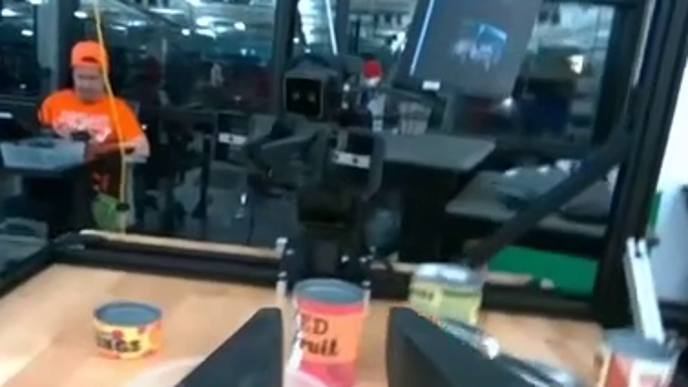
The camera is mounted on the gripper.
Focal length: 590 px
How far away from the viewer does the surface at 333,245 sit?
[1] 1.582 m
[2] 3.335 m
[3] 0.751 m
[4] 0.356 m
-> [3] 0.751 m
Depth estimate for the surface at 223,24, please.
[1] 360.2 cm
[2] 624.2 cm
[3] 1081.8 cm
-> [1] 360.2 cm
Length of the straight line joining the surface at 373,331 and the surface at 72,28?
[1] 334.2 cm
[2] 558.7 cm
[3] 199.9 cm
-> [1] 334.2 cm
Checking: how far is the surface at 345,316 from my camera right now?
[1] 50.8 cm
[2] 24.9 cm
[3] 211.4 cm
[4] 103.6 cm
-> [1] 50.8 cm
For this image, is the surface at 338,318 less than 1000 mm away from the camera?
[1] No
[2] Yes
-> [2] Yes
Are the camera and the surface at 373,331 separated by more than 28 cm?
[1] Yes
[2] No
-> [1] Yes
